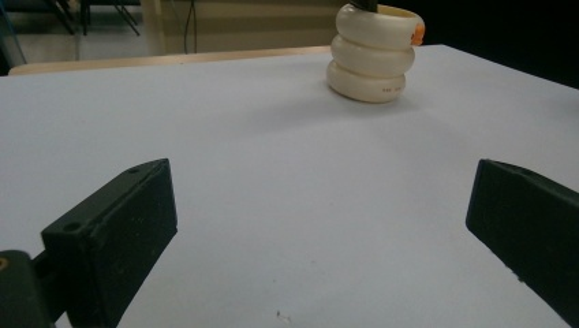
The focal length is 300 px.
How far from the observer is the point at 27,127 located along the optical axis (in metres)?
0.253

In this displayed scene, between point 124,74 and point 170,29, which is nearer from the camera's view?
point 124,74

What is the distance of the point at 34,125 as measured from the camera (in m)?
0.256

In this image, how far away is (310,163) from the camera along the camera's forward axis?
0.837ft

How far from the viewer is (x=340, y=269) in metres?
0.173

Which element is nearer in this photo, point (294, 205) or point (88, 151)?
point (294, 205)

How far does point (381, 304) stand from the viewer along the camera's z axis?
15.9 centimetres

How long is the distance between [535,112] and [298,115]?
1.125 ft

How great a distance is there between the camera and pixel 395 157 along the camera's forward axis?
278 mm

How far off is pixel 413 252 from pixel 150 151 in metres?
0.212

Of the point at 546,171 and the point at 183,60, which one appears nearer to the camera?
the point at 546,171

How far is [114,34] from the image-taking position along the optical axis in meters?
2.721

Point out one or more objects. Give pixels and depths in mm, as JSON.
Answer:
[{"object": "cup", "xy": [372, 52], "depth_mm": 333}]

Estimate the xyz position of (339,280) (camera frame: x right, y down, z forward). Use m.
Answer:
(0.028, 0.066, 0.167)

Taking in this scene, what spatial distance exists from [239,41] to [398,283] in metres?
1.668

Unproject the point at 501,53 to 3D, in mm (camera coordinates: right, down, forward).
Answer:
(853, -442, 1178)

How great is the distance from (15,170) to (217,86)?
0.212 m

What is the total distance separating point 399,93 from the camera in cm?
37.1
